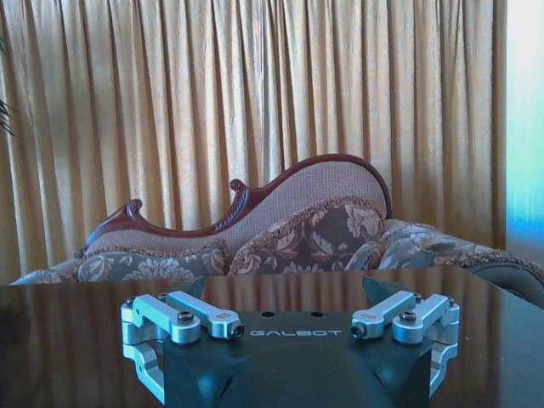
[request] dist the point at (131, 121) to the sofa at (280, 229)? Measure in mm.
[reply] 1438mm
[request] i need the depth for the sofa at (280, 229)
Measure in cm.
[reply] 154cm
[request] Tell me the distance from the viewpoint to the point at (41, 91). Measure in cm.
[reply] 227cm
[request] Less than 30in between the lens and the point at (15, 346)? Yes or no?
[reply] yes
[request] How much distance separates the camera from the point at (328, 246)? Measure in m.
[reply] 1.49m
